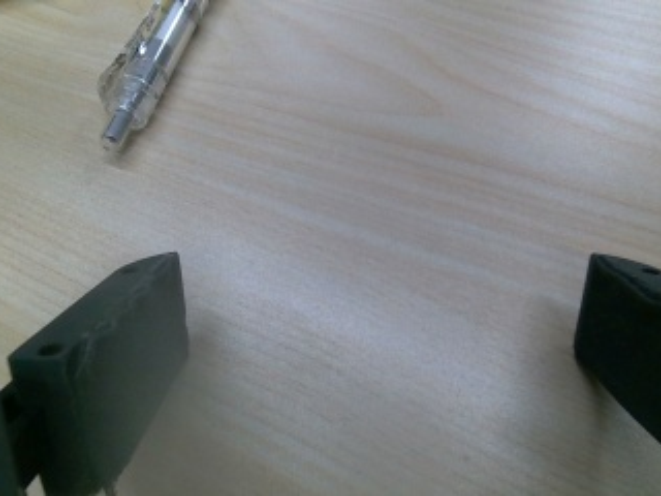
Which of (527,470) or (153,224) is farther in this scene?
(153,224)

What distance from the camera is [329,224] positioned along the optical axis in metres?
0.114

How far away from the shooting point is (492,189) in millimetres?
118

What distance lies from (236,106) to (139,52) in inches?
1.23

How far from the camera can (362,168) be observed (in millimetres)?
122

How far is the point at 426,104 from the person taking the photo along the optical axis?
0.133 m

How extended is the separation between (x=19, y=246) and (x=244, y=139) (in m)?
0.063

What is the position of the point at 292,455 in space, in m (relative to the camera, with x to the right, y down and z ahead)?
(-0.008, 0.041, 0.089)

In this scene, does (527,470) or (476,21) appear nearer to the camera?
(527,470)

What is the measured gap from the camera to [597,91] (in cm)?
13.4

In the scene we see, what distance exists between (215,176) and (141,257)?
0.094ft

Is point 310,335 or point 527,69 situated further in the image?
point 527,69

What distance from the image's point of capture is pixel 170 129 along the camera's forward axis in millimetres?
131

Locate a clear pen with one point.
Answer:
(151, 65)

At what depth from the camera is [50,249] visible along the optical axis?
113mm

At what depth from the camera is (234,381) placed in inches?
3.79

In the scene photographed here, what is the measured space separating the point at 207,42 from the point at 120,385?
0.120 meters

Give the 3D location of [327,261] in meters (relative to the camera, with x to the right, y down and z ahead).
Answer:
(-0.001, 0.003, 0.109)
